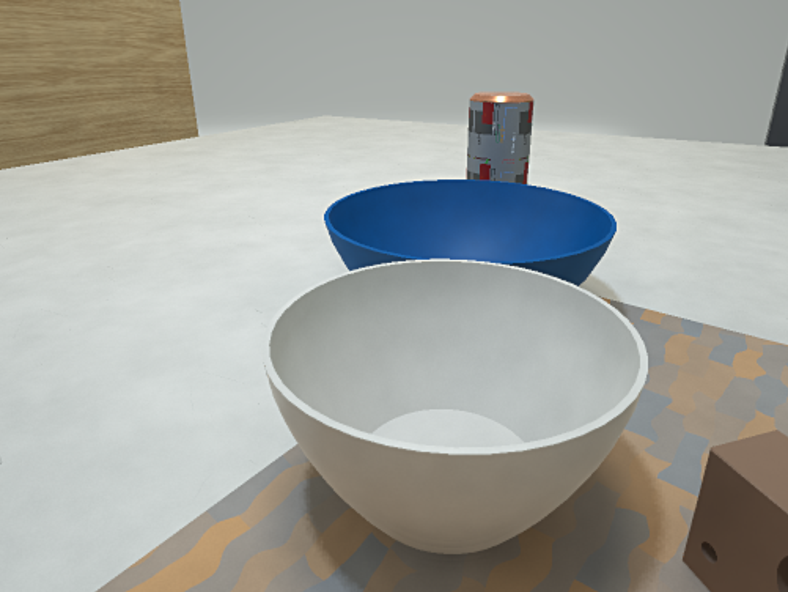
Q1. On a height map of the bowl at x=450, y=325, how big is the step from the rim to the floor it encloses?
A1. 0.067 metres.

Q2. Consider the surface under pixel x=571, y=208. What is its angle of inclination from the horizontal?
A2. 73°.

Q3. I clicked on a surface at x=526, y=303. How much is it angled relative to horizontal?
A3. 76°.

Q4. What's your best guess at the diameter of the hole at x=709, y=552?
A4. 0.006 metres.

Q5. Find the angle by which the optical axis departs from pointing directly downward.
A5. 65°.

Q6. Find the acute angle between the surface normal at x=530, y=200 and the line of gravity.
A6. 72°.

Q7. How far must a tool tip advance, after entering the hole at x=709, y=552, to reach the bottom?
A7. 0.004 metres.

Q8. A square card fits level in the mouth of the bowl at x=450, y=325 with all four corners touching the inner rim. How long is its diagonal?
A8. 0.132 metres.

